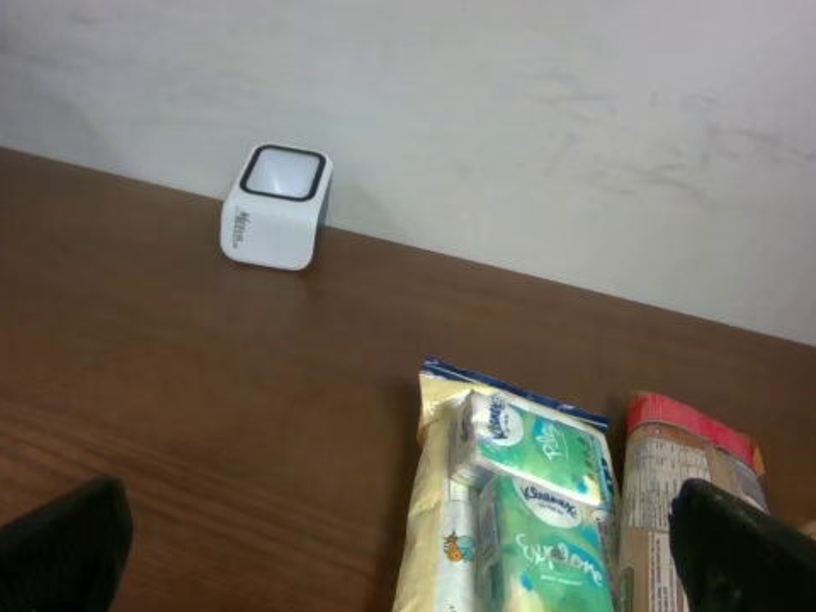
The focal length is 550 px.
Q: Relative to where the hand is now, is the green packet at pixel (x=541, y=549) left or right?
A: For the green packet at pixel (x=541, y=549), it's right.
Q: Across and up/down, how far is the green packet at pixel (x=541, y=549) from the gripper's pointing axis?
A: Move the gripper 6 cm to the right and 12 cm down.
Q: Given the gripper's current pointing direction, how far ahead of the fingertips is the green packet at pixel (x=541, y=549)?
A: 10 cm along the approach axis.
